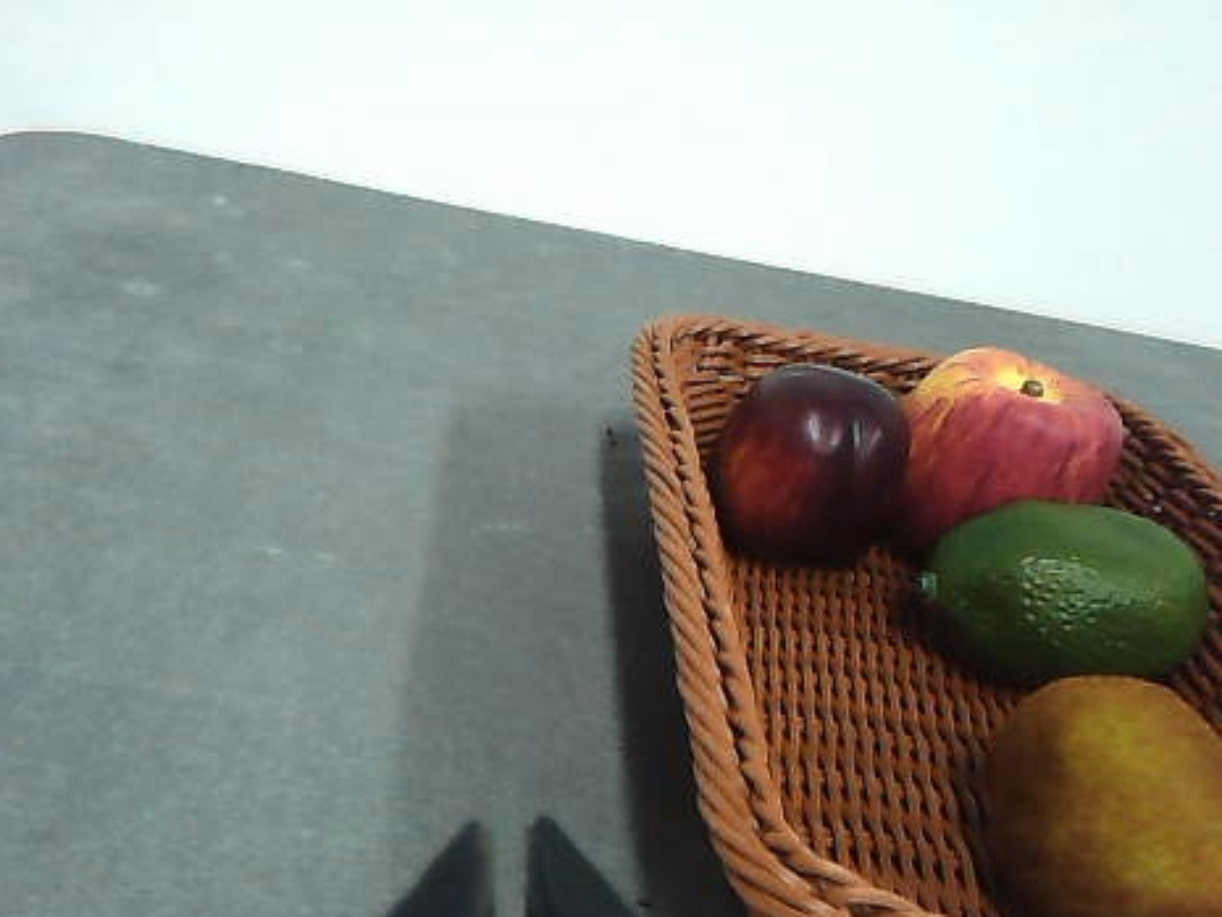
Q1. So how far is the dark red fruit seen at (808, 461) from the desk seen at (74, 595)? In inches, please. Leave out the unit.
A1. 8.6

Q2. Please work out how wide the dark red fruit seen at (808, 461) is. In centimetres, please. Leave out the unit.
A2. 6.0

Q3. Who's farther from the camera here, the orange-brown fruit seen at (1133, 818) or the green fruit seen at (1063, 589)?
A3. green fruit

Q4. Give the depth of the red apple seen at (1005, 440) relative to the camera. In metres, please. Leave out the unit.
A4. 0.371

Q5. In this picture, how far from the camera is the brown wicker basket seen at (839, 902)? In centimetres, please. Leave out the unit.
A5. 20.3

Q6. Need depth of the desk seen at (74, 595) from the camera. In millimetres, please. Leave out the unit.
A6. 326

